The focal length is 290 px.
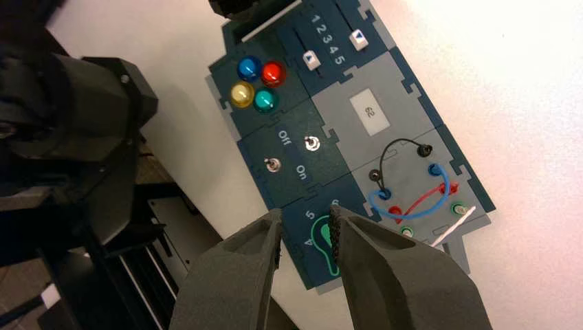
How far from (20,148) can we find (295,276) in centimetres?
37.5

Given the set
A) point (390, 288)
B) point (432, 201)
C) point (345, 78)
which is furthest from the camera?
point (345, 78)

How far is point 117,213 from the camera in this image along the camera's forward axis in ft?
1.305

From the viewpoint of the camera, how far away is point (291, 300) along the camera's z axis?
43.5 centimetres

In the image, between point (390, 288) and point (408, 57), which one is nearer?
point (390, 288)

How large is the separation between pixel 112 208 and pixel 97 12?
1.365ft

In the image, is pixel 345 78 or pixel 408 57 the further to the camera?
pixel 408 57

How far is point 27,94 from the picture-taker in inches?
12.29

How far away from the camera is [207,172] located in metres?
0.483

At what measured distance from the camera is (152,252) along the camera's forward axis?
1.607 ft

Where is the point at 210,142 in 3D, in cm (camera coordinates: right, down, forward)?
(-12.7, -4.0, 48.4)

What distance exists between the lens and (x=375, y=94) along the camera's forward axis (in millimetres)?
325

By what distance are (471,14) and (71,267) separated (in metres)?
0.629

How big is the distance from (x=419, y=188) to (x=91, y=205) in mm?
433

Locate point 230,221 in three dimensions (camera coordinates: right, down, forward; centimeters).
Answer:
(-9.0, 8.7, 46.8)

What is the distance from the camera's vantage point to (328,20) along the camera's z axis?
1.120 ft

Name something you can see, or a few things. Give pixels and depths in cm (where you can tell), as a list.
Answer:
- top switch (313, 143): 34.2 cm
- coloured wires (419, 200)
- green knob (325, 235)
- grey display (366, 111): 32.8 cm

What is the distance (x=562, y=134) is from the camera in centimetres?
34.3
